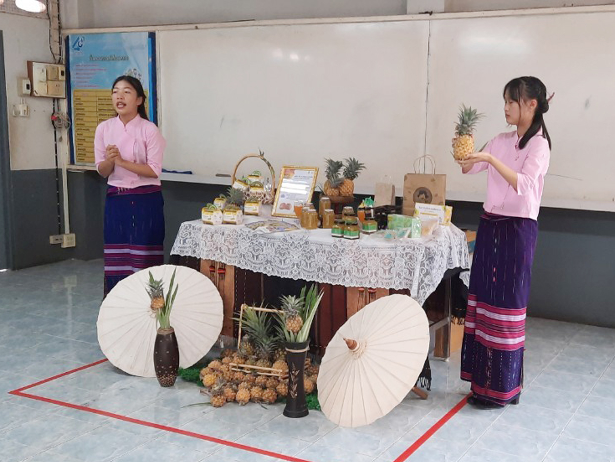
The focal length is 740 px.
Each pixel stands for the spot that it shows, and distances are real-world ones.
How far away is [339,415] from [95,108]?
16.7 ft

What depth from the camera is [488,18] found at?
5504 millimetres

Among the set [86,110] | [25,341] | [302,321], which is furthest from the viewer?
[86,110]

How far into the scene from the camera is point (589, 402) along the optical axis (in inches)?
159

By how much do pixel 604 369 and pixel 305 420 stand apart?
205 centimetres

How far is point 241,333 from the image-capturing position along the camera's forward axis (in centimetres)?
460

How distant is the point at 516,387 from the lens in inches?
155

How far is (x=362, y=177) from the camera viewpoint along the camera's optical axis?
618 cm

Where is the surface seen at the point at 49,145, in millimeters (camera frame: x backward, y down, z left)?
(-7656, -884, 2665)

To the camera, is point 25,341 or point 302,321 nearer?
point 302,321

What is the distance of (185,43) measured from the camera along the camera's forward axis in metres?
6.92

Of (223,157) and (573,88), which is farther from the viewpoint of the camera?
(223,157)

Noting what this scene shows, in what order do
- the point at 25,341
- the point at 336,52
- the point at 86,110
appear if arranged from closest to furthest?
1. the point at 25,341
2. the point at 336,52
3. the point at 86,110

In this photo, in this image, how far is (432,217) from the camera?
165 inches

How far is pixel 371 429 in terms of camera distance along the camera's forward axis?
3.65 metres

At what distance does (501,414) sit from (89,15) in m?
6.00

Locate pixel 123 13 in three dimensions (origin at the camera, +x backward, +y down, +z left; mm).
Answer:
(-7553, -2223, 1879)

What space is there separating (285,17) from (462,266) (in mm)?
3297

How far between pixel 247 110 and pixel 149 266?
2137 millimetres

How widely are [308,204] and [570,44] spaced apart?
2332mm

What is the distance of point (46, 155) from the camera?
763 centimetres

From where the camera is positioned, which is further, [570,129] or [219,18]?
[219,18]

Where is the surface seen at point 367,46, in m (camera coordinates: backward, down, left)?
(-6.00, -1.50, -0.49)
